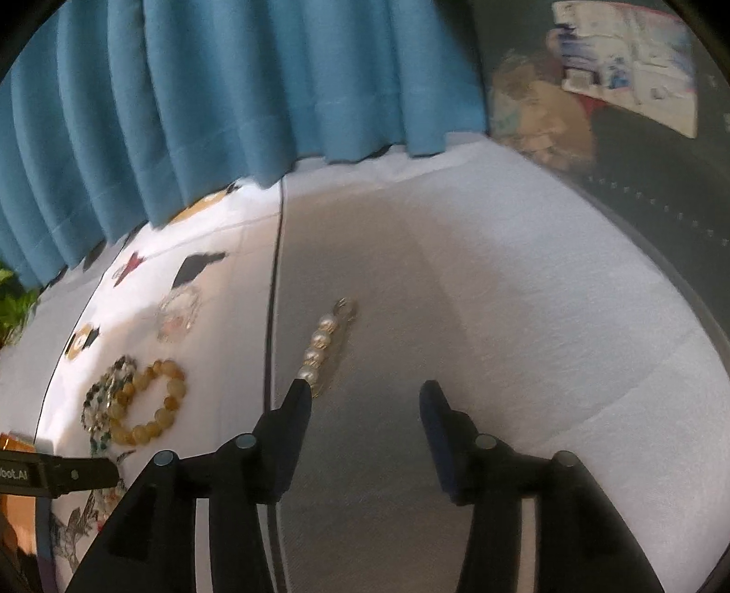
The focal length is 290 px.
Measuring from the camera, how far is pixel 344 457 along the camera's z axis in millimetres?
122

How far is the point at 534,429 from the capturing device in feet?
0.375

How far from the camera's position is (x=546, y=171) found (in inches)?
11.24

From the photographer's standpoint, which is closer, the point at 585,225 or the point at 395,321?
the point at 395,321

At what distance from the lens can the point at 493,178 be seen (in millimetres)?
287

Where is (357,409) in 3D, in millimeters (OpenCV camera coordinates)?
(-4, 58, 141)

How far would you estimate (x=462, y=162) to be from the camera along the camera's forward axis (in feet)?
1.062

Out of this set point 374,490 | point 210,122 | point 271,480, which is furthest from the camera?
point 210,122

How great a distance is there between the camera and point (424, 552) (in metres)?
0.084

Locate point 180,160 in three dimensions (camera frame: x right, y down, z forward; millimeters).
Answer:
(-261, -198, 313)

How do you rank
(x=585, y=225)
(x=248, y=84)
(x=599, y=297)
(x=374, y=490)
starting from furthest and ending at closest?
(x=248, y=84) → (x=585, y=225) → (x=599, y=297) → (x=374, y=490)

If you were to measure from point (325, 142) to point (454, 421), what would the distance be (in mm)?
377

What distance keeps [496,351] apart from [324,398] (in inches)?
3.94

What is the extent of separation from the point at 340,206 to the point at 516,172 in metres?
0.217

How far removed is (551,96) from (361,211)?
0.271m

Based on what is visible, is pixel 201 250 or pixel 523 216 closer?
pixel 523 216

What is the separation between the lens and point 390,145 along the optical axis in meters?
0.385

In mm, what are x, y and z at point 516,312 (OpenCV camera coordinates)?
(97, 9, 167)

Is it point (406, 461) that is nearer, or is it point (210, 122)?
point (406, 461)

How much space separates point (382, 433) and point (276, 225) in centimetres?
24.6

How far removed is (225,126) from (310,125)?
0.128m

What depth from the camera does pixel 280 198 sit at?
1.118 feet

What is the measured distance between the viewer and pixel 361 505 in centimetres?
10.4
